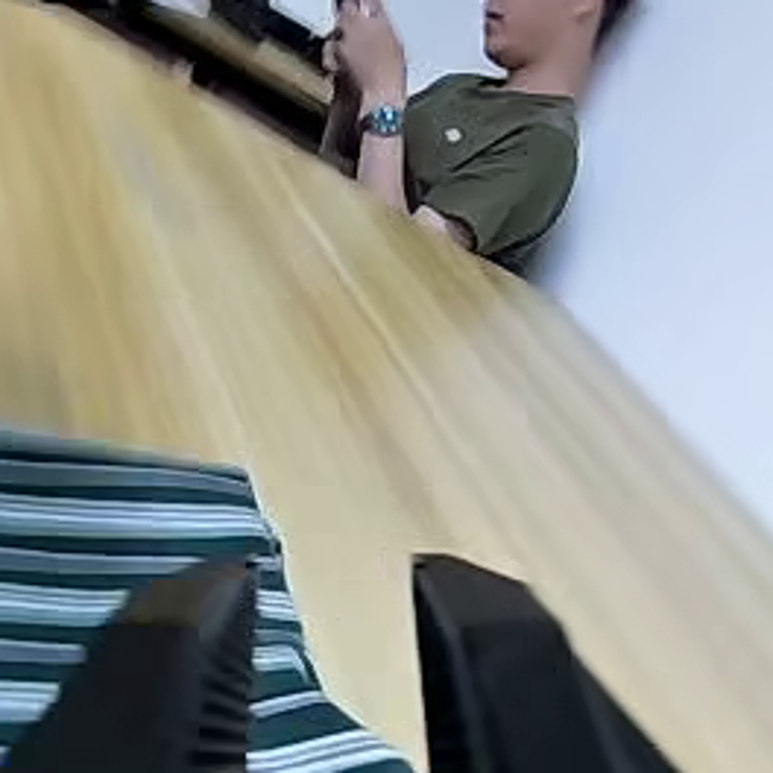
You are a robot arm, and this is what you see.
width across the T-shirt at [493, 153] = 0.224 meters
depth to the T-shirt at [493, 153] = 1.141 meters
